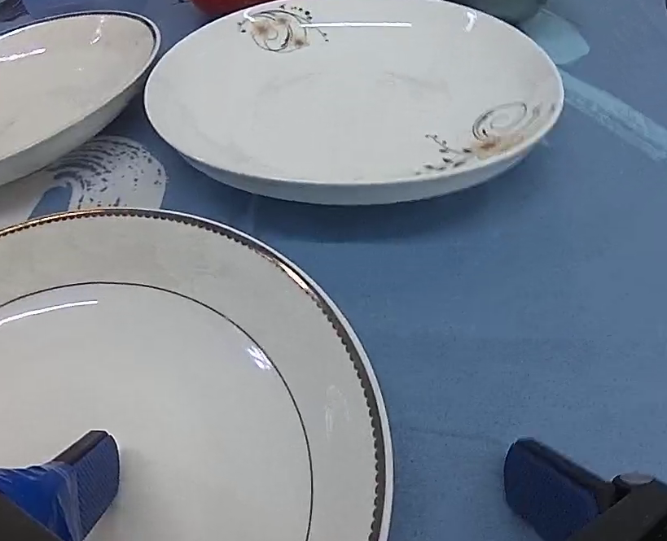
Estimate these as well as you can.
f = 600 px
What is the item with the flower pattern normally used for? Serving or eating food
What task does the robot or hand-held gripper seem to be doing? Picking up or arranging dishes
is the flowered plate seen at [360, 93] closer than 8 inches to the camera no
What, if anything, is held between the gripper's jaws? The jaws are open and not gripping anything, though the rim of a plate lies between them in view.
